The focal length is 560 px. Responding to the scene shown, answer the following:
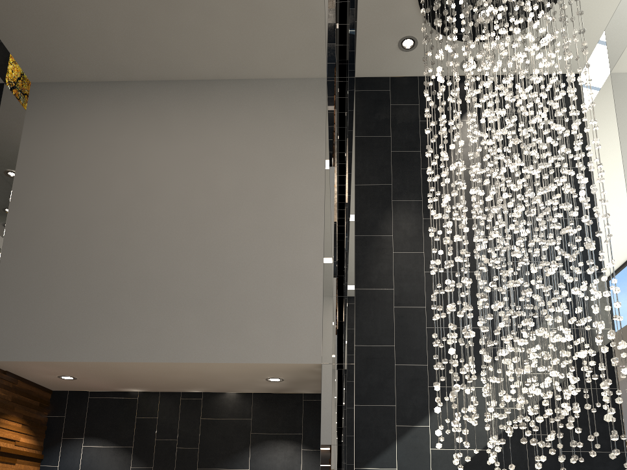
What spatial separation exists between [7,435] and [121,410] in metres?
1.19

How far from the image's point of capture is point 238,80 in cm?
650

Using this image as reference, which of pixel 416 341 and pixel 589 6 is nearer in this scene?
pixel 416 341

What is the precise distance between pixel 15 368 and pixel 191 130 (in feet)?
9.86

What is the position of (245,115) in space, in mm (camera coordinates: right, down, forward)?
(-711, -1211, 6290)

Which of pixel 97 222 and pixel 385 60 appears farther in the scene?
pixel 385 60

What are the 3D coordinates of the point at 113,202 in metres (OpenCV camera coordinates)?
(-2.02, -0.31, 5.87)

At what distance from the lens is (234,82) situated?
6492 mm

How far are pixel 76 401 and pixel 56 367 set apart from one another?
3.60 ft

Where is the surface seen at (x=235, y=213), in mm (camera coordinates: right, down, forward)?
(-772, -198, 5750)

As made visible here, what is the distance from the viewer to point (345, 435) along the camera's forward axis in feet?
15.3

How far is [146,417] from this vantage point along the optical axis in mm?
6079

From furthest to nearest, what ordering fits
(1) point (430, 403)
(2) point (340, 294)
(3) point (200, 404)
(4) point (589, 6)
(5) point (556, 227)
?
1. (3) point (200, 404)
2. (4) point (589, 6)
3. (2) point (340, 294)
4. (1) point (430, 403)
5. (5) point (556, 227)

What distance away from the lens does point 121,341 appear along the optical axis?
5168 mm

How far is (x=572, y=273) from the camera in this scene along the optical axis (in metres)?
5.29

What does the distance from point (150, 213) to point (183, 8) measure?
1873 mm

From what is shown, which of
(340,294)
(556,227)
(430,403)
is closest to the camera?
(556,227)

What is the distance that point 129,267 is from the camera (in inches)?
218

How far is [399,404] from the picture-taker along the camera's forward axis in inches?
188

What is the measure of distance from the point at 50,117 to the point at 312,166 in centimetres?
287

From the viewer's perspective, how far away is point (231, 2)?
5.70 meters

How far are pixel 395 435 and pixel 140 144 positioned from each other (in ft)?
13.0

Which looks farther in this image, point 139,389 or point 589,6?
point 139,389
